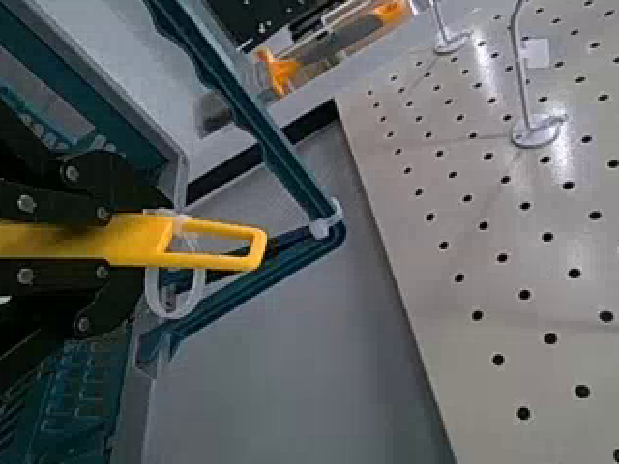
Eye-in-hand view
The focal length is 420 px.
Q: At what distance from the camera does point (169, 176) appear?
A: About 319 millimetres
Q: What's the depth of point (556, 169) in this frame?
A: About 263 millimetres
Q: Work out how far point (478, 269) is from the camera's viewpoint.
A: About 252 millimetres
Q: Which one is less deep in the scene, point (93, 366) or point (455, 45)?
A: Point (93, 366)
Q: Measure how far point (517, 165) and point (372, 435) are from each other.
A: About 208 millimetres
Q: What's the camera's distance to point (372, 435)?
A: About 263 millimetres
